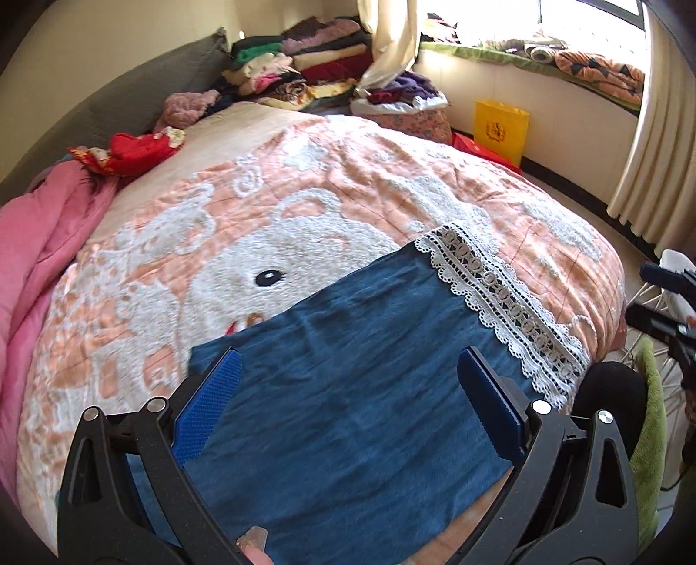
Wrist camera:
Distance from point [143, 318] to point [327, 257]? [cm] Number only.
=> 23.9
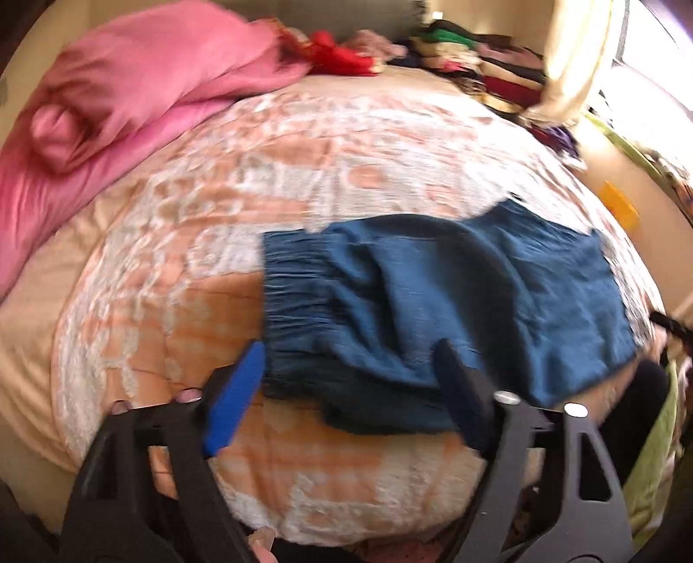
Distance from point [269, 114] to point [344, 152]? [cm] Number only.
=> 20.5
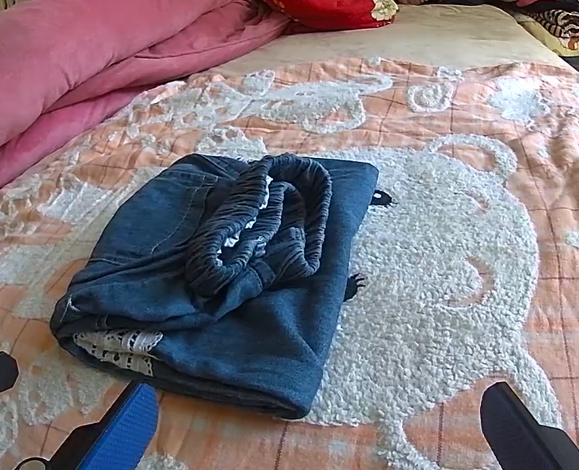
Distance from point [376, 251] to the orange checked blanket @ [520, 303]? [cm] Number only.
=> 10.6
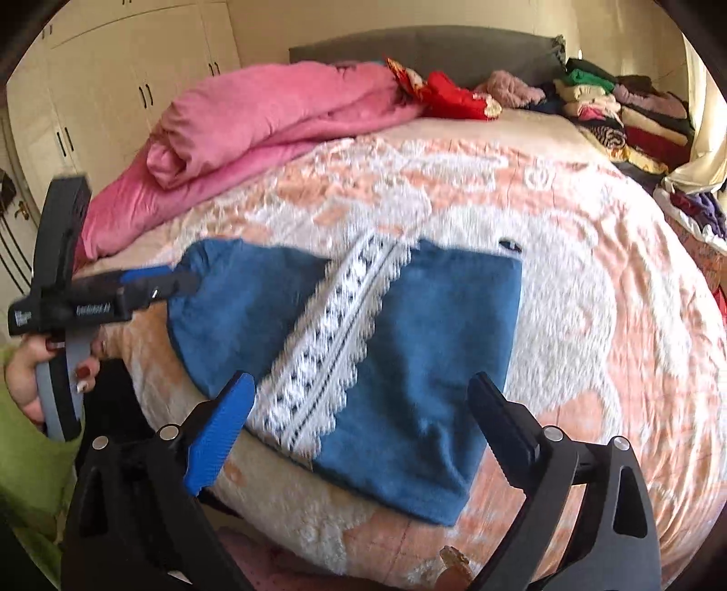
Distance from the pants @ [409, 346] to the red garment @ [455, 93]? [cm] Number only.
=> 107.5
